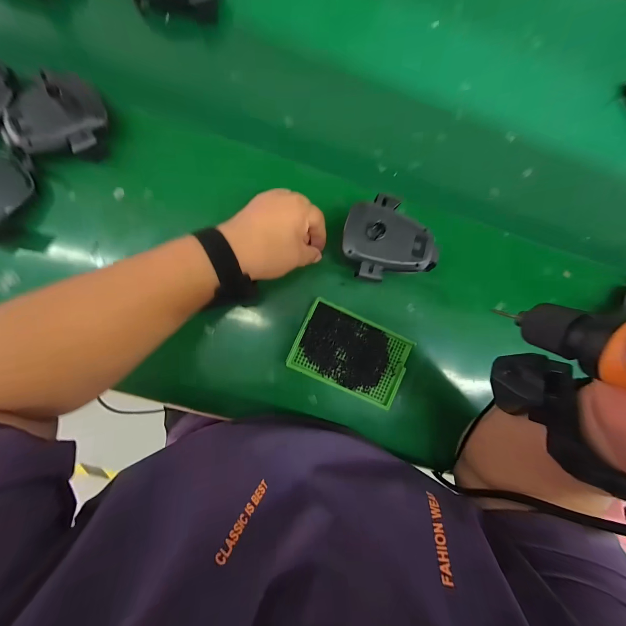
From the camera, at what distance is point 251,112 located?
529 mm

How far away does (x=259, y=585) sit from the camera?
15.5 cm

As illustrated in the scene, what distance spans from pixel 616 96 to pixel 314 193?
503 millimetres

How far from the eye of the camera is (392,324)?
1.273ft

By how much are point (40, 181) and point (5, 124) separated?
2.26 inches

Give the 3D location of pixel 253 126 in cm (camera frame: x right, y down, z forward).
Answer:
(-11.8, -37.4, 54.1)

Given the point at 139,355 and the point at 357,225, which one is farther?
the point at 357,225

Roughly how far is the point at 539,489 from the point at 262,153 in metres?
0.658

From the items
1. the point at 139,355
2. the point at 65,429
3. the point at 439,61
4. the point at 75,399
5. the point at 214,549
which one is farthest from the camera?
the point at 439,61

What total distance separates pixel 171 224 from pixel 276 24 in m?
0.401

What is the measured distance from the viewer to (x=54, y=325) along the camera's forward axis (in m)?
0.208

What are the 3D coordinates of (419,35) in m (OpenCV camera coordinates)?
(0.175, -0.457, 0.444)

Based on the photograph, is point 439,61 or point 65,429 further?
point 439,61

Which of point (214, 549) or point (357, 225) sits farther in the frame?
point (357, 225)

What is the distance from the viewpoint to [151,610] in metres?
0.128

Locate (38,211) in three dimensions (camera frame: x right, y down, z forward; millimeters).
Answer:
(-328, -121, 321)

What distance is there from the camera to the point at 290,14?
47.4 cm

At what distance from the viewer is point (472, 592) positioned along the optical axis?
183 millimetres

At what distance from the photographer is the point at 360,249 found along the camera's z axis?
29.1cm

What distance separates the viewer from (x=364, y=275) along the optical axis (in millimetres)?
295

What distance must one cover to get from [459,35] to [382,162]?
0.198 meters

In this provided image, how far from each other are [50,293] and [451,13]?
25.03 inches

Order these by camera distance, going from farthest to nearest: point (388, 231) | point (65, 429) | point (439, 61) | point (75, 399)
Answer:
point (439, 61) → point (65, 429) → point (388, 231) → point (75, 399)
